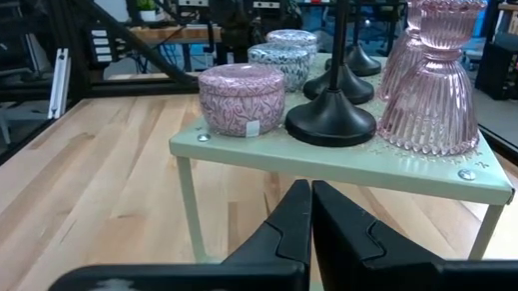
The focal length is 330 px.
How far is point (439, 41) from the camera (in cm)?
20.2
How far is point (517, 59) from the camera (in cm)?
294.2
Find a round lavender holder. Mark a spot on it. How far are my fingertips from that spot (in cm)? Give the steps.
Where the fingertips would meet: at (318, 200), depth ≈ 10.9 cm
Round lavender holder: at (242, 92), depth ≈ 21.1 cm
Ahead = object depth − fingertip depth = 21.1 − 10.9 = 10.2 cm
Right of the fingertips ≈ -3.9 cm
Down from the fingertips ≈ -5.2 cm
Total distance = √(ahead² + right² + down²) = √(10.2² + (-3.9)² + (-5.2)²) = 12.1 cm
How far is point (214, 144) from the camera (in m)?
0.224
